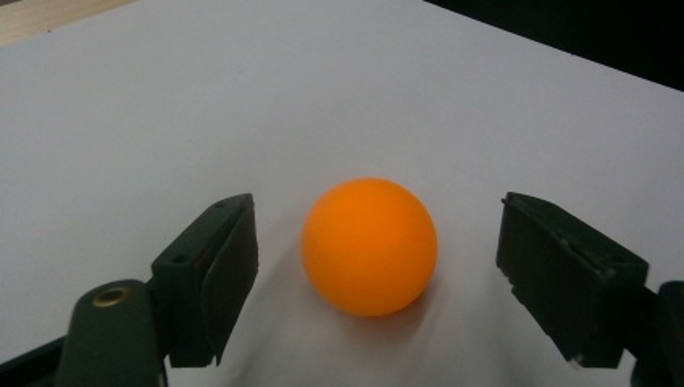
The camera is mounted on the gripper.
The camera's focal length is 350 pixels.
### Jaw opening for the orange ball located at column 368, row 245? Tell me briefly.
To fit around the orange ball located at column 368, row 245, the fingers should spread 3.6cm.

